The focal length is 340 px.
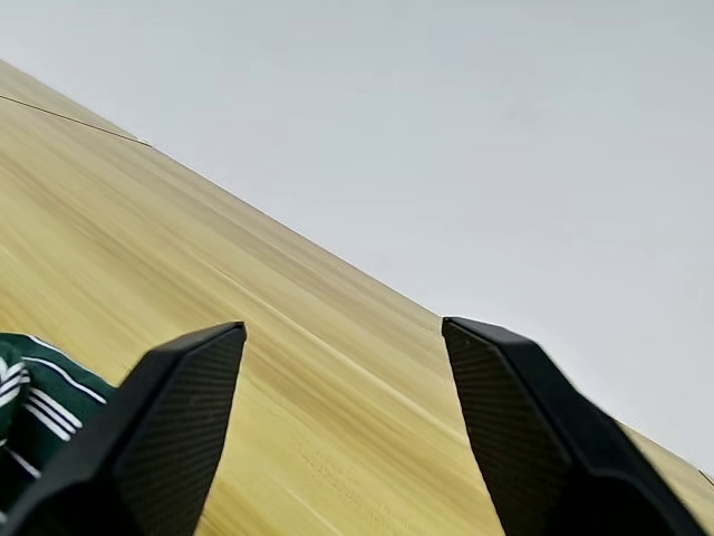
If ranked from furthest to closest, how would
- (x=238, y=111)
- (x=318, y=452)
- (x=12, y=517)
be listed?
(x=238, y=111) > (x=318, y=452) > (x=12, y=517)

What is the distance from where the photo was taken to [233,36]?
0.63 m

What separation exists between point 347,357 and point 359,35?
551mm

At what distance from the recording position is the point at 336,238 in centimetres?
68.1

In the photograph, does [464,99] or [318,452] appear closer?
[318,452]

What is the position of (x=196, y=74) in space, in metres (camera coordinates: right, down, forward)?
(-0.313, -0.427, 0.671)

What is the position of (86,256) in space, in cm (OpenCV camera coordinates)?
(-24.2, -3.0, 30.5)

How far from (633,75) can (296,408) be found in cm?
65.4

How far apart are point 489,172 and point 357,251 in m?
0.27

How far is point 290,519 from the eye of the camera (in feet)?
0.63

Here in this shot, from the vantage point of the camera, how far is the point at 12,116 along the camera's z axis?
0.51 metres

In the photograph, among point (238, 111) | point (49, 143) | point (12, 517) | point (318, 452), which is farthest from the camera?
point (238, 111)

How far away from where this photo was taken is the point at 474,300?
634 millimetres

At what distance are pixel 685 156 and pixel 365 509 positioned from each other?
651mm

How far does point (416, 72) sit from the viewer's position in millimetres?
571

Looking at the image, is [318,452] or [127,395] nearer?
[127,395]

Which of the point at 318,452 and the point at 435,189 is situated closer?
the point at 318,452

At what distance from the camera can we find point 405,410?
329 mm

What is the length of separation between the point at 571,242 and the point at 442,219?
0.707ft

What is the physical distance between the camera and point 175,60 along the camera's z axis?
67.7 cm

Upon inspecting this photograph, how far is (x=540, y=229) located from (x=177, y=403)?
63.2 cm

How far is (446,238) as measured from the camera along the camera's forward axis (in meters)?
0.62

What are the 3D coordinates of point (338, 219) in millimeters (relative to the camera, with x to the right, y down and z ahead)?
(-33, -140, 671)
